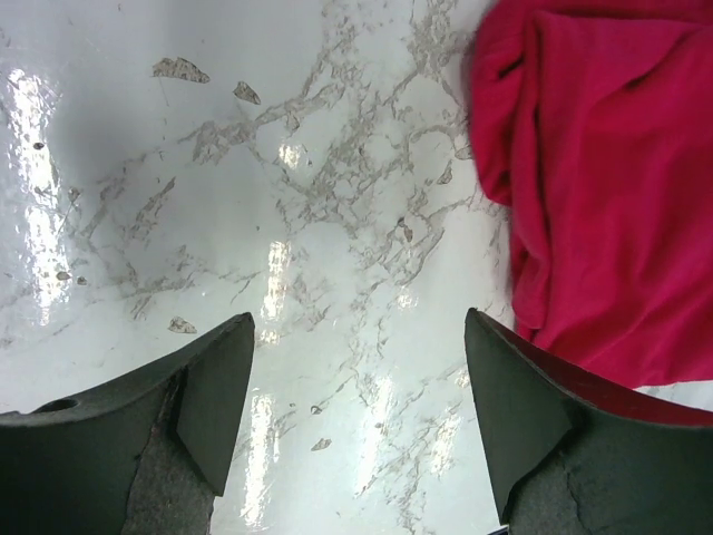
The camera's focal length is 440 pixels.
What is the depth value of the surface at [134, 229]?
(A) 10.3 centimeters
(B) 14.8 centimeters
B

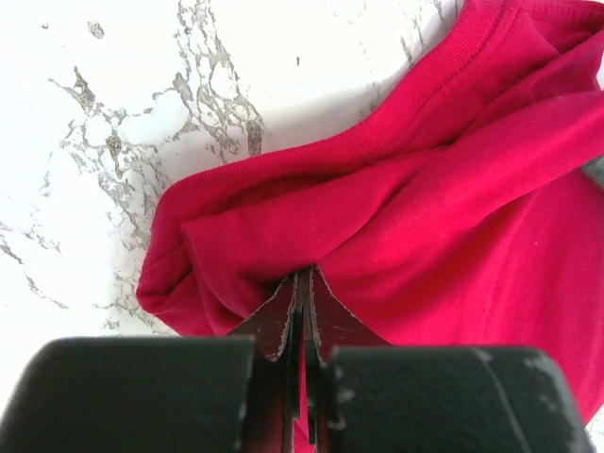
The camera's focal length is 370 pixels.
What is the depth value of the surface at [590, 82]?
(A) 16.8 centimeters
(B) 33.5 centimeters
A

